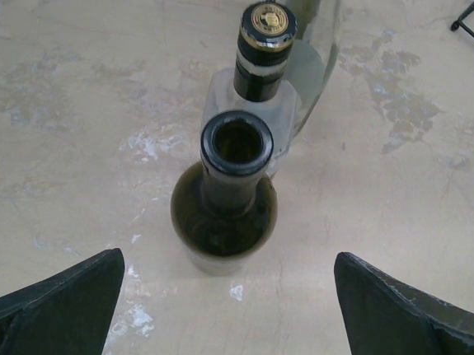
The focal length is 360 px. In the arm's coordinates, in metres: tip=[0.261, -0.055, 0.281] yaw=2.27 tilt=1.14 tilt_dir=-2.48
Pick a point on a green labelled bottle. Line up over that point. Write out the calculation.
Green labelled bottle: at (222, 197)
Going straight down, the gripper lands at: (217, 290)
Gap right in the image: about -0.003 m
Gap up in the image: about 0.031 m
Image right, in the arm's axes = (cos(yaw), sin(yaw)) = (cos(2.27), sin(2.27)) = (-0.644, 0.765)
Image up, in the arm's axes = (-sin(yaw), cos(yaw)) = (-0.765, -0.644)
Move = gap right * image right + gap up * image up = -0.003 * (-0.644, 0.765) + 0.031 * (-0.765, -0.644) = (-0.022, -0.022) m
New position = tip + move = (0.261, -0.055) + (-0.022, -0.022) = (0.239, -0.077) m
Distance to move = sqrt((-0.022)^2 + (-0.022)^2) = 0.031 m
Already lined up (within 0.02 m)? 0.031 >= 0.02, so no
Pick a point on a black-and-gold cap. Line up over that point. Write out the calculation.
Black-and-gold cap: at (269, 22)
Going straight down, the gripper lands at: (217, 290)
Gap right in the image: about 0.017 m
Gap up in the image: about 0.114 m
Image right, in the arm's axes = (cos(yaw), sin(yaw)) = (cos(2.27), sin(2.27)) = (-0.644, 0.765)
Image up, in the arm's axes = (-sin(yaw), cos(yaw)) = (-0.765, -0.644)
Move = gap right * image right + gap up * image up = 0.017 * (-0.644, 0.765) + 0.114 * (-0.765, -0.644) = (-0.098, -0.060) m
New position = tip + move = (0.261, -0.055) + (-0.098, -0.060) = (0.163, -0.115) m
Distance to move = sqrt((-0.098)^2 + (-0.060)^2) = 0.115 m
Already lined up (within 0.02 m)? 0.115 >= 0.02, so no
